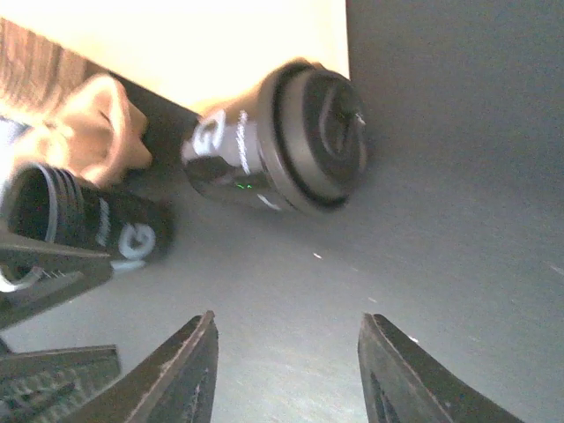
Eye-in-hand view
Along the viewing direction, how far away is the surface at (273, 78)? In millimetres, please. 151 millimetres
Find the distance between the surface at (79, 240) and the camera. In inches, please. 9.2 inches
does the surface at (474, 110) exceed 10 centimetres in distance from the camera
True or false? true
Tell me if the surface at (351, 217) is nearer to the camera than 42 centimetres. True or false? true
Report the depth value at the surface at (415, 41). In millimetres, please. 223 millimetres
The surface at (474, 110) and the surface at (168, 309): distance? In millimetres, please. 281 millimetres
